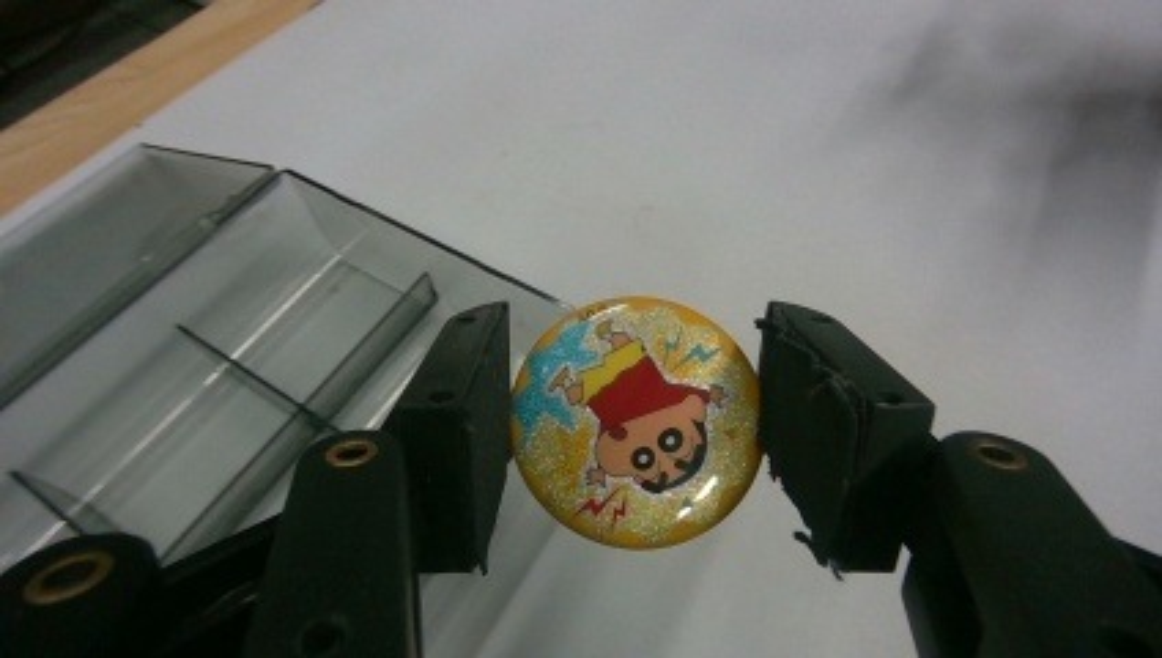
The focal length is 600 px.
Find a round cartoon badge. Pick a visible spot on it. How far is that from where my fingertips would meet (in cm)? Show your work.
Where the fingertips would meet: at (634, 339), depth ≈ 11.2 cm
Round cartoon badge: at (634, 390), depth ≈ 9.0 cm
Ahead = object depth - fingertip depth = 9.0 - 11.2 = -2.2 cm
Right of the fingertips ≈ -0.2 cm
Down from the fingertips ≈ 0.7 cm
Straight-line distance = √(ahead² + right² + down²) = √((-2.2)² + (-0.2)² + 0.7²) = 2.3 cm
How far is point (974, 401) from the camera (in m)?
0.202
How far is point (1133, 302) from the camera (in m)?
0.220
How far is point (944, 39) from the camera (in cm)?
31.3
